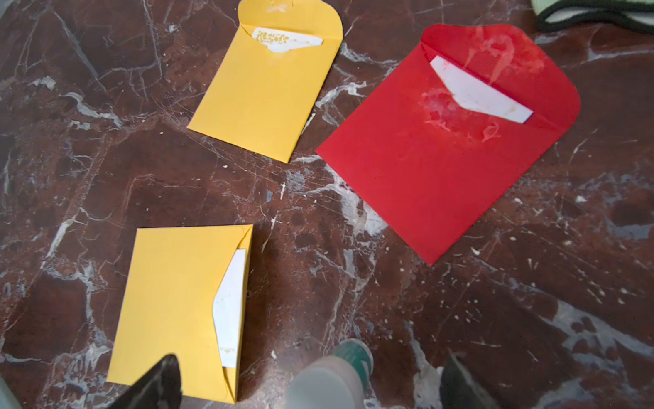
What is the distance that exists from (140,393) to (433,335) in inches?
5.76

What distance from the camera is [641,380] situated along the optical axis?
0.142 metres

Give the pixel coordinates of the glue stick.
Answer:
[325,391]

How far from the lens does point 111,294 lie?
22.0 centimetres

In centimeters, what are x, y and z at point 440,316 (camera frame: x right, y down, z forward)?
(6.5, 6.0, 16.6)

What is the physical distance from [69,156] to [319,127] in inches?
10.83

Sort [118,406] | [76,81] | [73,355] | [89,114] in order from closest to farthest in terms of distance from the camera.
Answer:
1. [118,406]
2. [73,355]
3. [89,114]
4. [76,81]

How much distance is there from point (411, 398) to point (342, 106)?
186 millimetres

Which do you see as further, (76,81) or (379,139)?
(76,81)

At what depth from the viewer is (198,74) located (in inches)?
10.62

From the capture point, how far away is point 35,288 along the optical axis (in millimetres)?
241

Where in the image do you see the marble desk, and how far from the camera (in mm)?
(566, 257), 162 mm

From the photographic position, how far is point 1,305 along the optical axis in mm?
245

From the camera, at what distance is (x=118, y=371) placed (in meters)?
0.198

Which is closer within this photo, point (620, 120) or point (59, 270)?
point (620, 120)

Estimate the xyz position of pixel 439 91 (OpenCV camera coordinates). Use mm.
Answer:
(77, -73, 200)

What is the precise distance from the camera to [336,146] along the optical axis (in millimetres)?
210

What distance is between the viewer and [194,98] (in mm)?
261

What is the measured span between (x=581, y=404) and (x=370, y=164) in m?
0.159
